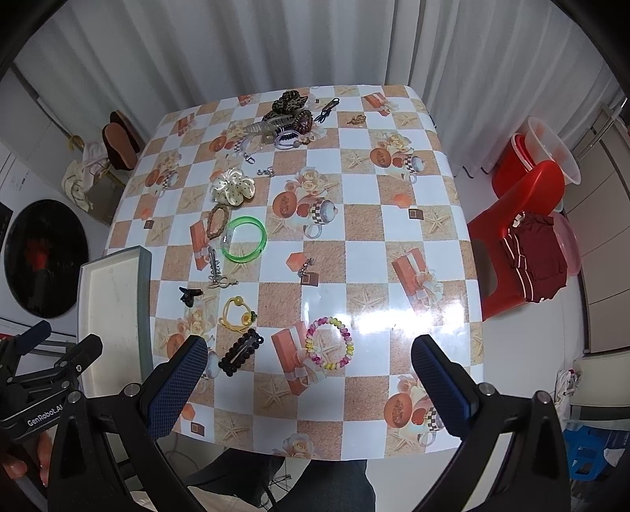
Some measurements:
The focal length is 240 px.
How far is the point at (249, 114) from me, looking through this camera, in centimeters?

49.5 centimeters

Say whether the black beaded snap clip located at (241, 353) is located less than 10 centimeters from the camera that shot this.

No

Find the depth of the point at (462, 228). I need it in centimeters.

34.6 centimeters

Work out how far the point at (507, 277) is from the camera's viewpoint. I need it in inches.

23.8 inches

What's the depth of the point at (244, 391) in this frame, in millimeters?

311 millimeters

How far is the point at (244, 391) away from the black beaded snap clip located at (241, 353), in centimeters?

5.7 centimeters

